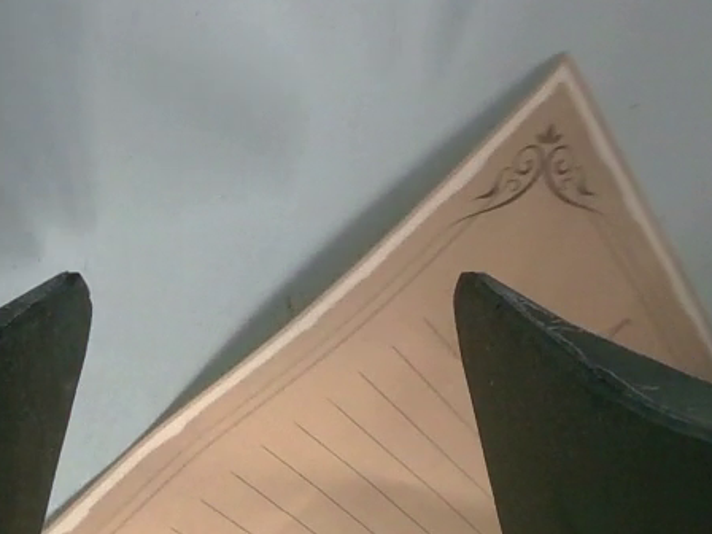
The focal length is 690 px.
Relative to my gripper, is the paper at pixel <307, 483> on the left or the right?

right

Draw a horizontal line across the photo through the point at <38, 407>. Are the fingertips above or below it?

above

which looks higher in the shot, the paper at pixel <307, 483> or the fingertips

the fingertips

